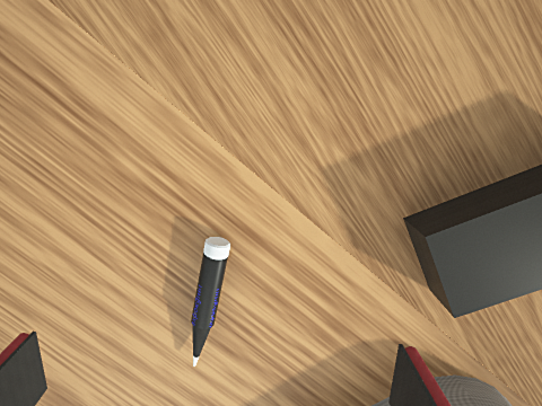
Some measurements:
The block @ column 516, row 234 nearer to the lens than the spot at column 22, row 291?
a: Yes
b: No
a
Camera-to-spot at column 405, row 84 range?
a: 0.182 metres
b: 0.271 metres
a
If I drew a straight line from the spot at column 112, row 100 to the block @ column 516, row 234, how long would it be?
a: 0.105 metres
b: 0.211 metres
b
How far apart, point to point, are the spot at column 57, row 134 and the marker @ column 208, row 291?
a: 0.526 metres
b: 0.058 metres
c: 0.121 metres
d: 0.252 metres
c
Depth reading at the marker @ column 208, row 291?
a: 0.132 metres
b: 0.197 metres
b
